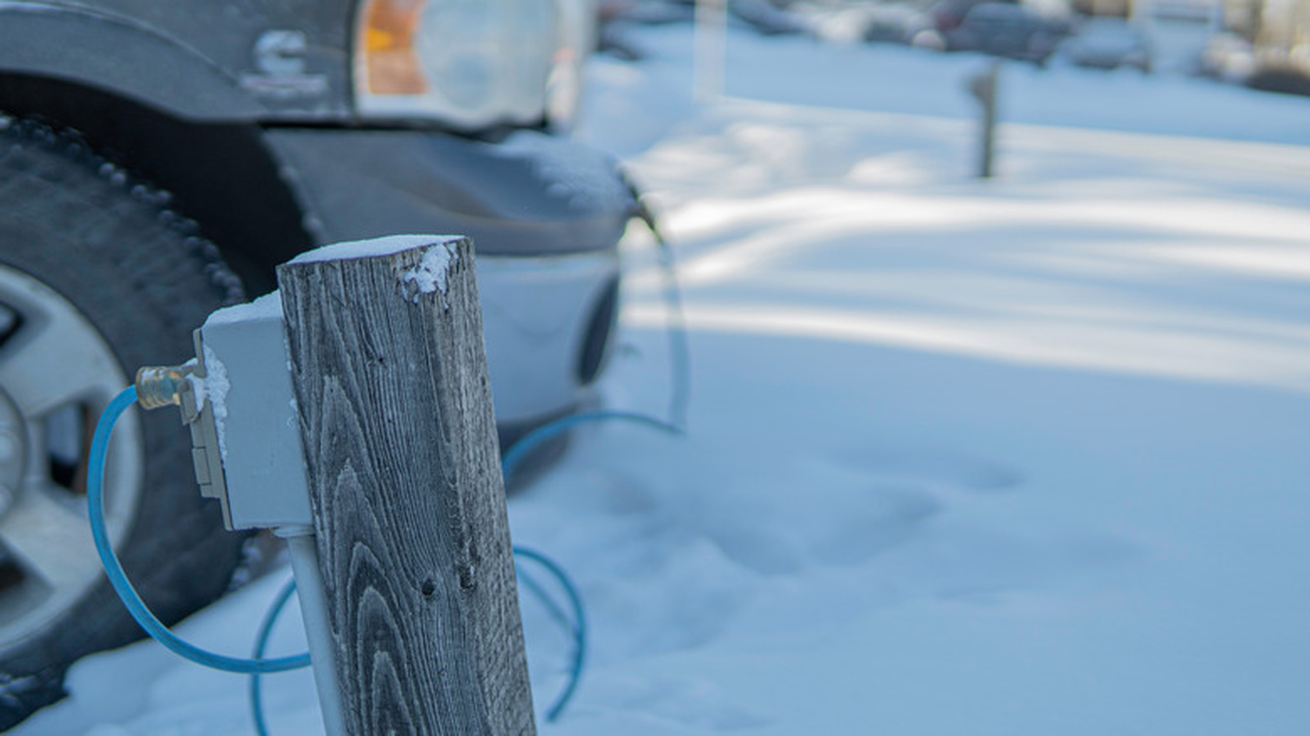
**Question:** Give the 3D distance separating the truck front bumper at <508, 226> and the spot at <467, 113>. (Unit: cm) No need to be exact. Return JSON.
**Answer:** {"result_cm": 16}

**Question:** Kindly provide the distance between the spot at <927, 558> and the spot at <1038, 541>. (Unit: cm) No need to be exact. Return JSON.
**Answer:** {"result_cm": 14}

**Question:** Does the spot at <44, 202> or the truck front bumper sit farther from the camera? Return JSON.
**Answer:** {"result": "truck front bumper"}

